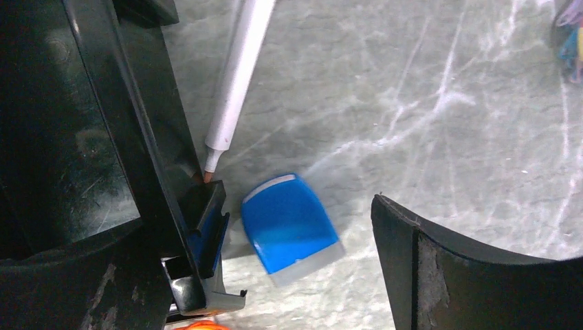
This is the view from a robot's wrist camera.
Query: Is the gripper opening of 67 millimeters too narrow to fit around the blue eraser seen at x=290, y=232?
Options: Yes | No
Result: No
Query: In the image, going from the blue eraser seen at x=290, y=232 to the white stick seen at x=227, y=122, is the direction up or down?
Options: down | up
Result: up
